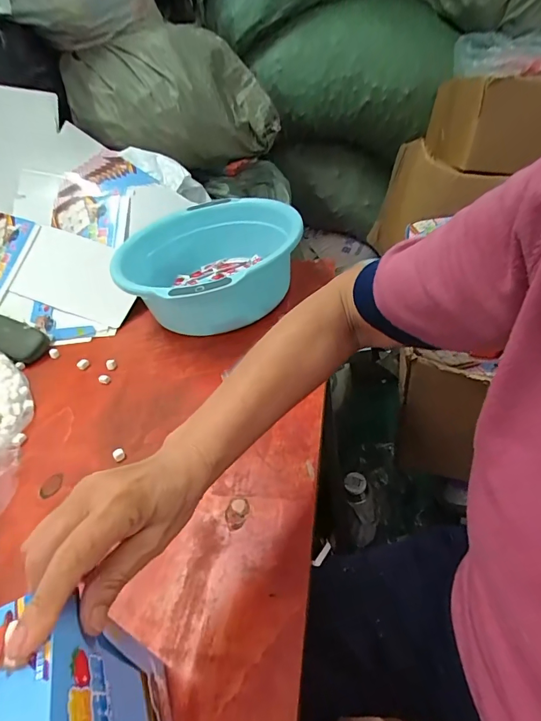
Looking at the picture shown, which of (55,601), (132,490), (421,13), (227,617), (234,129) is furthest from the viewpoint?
(421,13)

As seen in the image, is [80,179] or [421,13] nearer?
[80,179]

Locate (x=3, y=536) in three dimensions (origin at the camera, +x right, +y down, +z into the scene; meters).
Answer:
(-0.285, 0.188, 0.442)

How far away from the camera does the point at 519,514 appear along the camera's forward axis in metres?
0.25

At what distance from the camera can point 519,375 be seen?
240mm

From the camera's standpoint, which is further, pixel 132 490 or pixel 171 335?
pixel 171 335

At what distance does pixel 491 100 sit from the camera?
0.77 m

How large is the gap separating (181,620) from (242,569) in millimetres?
64

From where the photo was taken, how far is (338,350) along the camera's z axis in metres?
0.37

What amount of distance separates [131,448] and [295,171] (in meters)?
0.93

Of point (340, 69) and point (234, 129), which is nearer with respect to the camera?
point (234, 129)

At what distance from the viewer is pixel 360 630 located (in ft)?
1.31

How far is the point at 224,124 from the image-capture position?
837 millimetres

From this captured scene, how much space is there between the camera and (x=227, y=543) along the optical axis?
0.39 m

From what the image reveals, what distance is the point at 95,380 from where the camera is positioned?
60.5cm

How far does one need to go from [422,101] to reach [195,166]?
1.790ft

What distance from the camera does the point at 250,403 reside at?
0.32 metres

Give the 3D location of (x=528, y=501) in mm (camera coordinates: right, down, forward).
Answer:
(154, 85, 247)

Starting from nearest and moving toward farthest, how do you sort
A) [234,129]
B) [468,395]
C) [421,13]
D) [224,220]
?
[468,395] → [224,220] → [234,129] → [421,13]

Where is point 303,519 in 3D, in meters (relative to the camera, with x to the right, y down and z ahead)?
(0.031, 0.152, 0.395)

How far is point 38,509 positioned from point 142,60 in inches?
30.10

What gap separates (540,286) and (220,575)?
0.34 m

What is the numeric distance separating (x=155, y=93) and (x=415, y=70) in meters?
0.70
